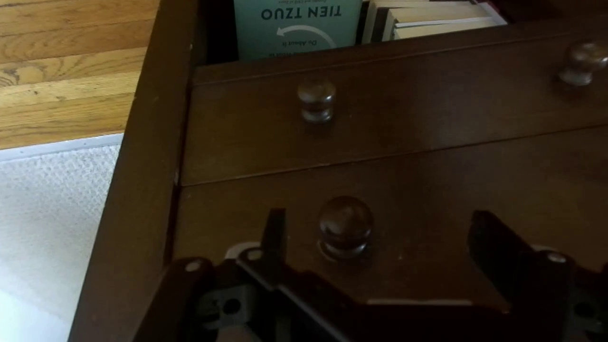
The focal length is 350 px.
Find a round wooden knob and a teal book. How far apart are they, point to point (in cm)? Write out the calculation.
Round wooden knob: at (345, 215), depth: about 17.2 cm
Teal book: at (286, 27), depth: about 45.4 cm
Difference in the image plane: about 21.5 cm
Depth difference = 45.4 - 17.2 = 28.2 cm
Straight-line distance = sqrt(difference in the image plane^2 + depth difference^2) = sqrt(21.5^2 + 28.2^2) = 35.5 cm
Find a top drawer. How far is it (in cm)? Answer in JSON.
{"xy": [448, 99], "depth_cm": 25.0}
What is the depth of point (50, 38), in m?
0.666
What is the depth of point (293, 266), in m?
0.097
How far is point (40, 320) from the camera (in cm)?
152.9
